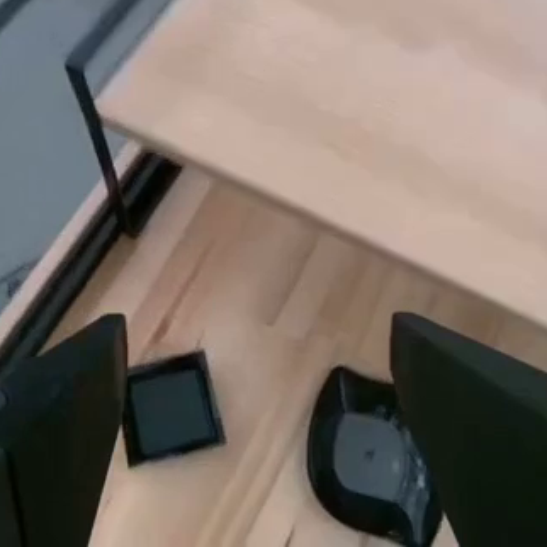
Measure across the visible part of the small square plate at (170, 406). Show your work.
Real size ≈ 6.0 cm
Opposite edges: (157, 363), (177, 454)
Size in pixels = sqrt((177 - 157)^2 + (454 - 363)^2) = 93 px
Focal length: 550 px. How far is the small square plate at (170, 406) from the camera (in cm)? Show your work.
Distance from the camera = focal length * real size / size in pixels = 550 * 6.0 / 93 = 35.5 cm
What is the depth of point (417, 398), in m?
0.095
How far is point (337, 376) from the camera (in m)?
0.350
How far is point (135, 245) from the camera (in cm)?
41.5
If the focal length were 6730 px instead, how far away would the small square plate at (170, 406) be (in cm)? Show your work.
Distance from the camera = focal length * real size / size in pixels = 6730 * 6.0 / 93 = 434.2 cm
